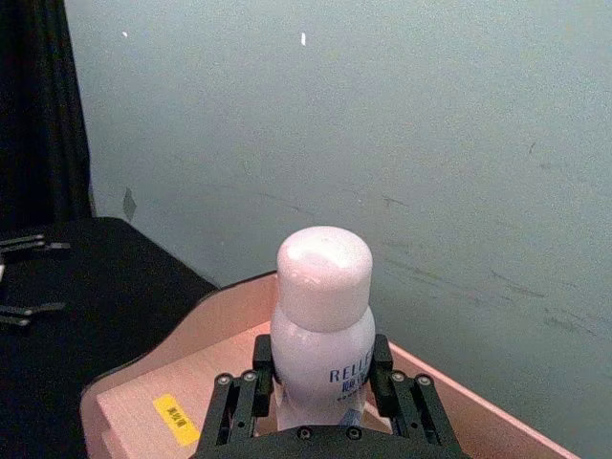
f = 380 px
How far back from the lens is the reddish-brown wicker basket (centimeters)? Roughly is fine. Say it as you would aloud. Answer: No reddish-brown wicker basket in this image.
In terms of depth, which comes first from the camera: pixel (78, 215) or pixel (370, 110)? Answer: Pixel (370, 110).
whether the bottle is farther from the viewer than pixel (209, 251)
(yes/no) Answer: No.
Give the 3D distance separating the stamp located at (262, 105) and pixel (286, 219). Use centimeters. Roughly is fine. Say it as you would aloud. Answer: Not in the image.
